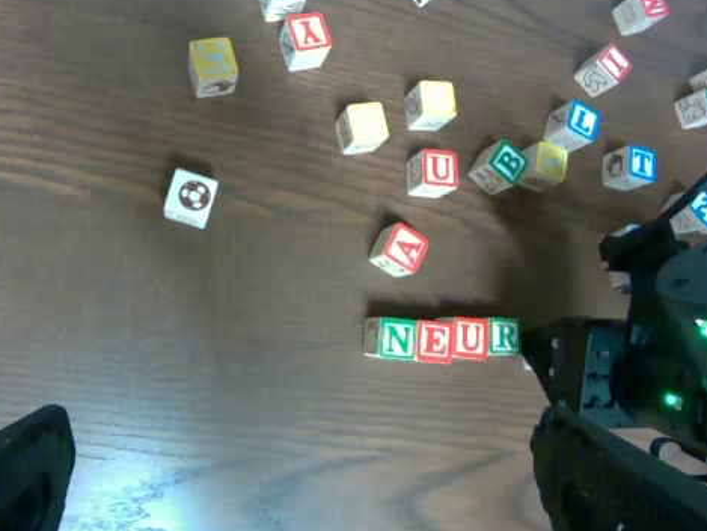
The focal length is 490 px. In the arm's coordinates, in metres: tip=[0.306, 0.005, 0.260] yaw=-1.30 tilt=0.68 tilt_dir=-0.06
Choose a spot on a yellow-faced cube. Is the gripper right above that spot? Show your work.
Yellow-faced cube: at (213, 65)
Going straight down, the gripper lands at: (200, 373)
Error right in the picture ≈ -0.004 m
Error up in the picture ≈ 0.219 m
Picture right, in the arm's axes = (cos(yaw), sin(yaw)) = (cos(-1.30), sin(-1.30)) = (0.267, -0.964)
Picture up, in the arm's axes = (-sin(yaw), cos(yaw)) = (0.964, 0.267)
Move = error right × picture right + error up × picture up = -0.004 × (0.267, -0.964) + 0.219 × (0.964, 0.267) = (0.210, 0.062) m
Goal = tip + move = (0.306, 0.005) + (0.210, 0.062) = (0.516, 0.067) m
Distance to move = √(0.210² + 0.062²) = 0.219 m
Lined up (within 0.02 m)? 0.219 ≥ 0.02, so no
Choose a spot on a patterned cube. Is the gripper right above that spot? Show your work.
Patterned cube: at (434, 163)
Going straight down, the gripper lands at: (200, 373)
Error right in the picture ≈ 0.173 m
Error up in the picture ≈ 0.163 m
Picture right, in the arm's axes = (cos(yaw), sin(yaw)) = (cos(-1.30), sin(-1.30)) = (0.267, -0.964)
Picture up, in the arm's axes = (-sin(yaw), cos(yaw)) = (0.964, 0.267)
Move = error right × picture right + error up × picture up = 0.173 × (0.267, -0.964) + 0.163 × (0.964, 0.267) = (0.203, -0.123) m
Goal = tip + move = (0.306, 0.005) + (0.203, -0.123) = (0.509, -0.118) m
Distance to move = √(0.203² + (-0.123)²) = 0.237 m
Lined up (within 0.02 m)? 0.237 ≥ 0.02, so no
